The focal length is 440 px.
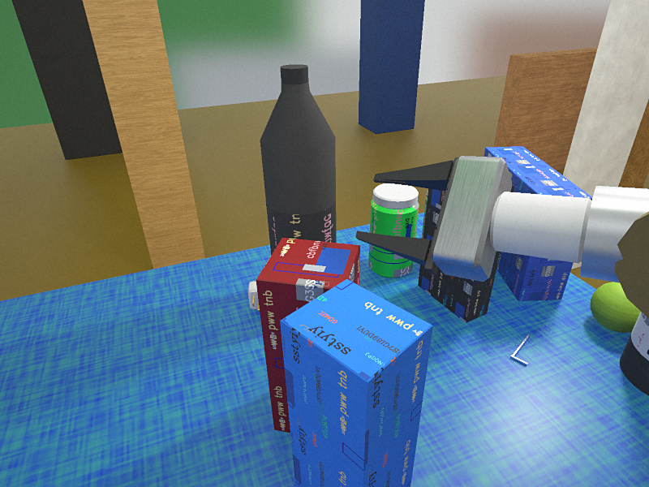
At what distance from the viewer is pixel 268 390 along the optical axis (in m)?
0.483

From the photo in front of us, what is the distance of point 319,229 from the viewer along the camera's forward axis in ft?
1.728

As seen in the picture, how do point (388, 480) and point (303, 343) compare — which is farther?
point (388, 480)

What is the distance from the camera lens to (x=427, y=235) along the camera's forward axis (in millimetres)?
592

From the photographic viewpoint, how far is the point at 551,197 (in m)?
0.307

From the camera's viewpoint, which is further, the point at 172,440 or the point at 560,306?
the point at 560,306

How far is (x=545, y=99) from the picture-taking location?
8.340ft

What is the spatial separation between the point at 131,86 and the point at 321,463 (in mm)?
1572

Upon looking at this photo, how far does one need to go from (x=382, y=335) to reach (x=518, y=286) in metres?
0.416

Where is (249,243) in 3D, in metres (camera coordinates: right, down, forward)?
(-0.367, -0.002, 2.127)

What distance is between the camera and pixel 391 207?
1.970ft

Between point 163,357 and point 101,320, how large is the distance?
0.129 meters

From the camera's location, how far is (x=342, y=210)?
2414 millimetres

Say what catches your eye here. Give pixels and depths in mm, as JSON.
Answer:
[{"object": "jar", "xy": [393, 221], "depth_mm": 607}, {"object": "bottle", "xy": [298, 164], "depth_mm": 478}]

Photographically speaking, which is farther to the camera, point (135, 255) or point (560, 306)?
point (135, 255)

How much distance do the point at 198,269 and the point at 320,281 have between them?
0.406m

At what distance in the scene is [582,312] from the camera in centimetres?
58.7

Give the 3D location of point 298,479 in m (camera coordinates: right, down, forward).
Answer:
(-0.021, 0.193, 0.356)
